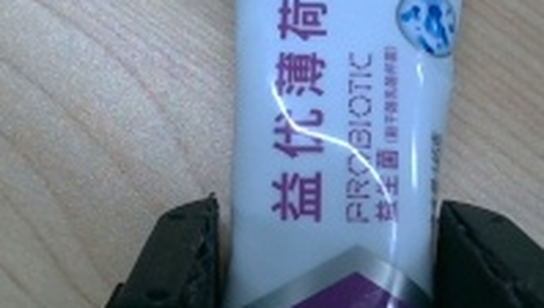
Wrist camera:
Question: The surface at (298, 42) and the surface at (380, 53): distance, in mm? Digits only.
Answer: 14

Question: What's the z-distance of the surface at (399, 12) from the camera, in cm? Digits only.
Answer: 10.4

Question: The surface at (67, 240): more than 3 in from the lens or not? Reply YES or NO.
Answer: YES.

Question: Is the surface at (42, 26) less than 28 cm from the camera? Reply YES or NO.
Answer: YES.

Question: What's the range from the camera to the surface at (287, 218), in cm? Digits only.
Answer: 8.4

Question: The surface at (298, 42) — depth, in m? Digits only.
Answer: 0.102

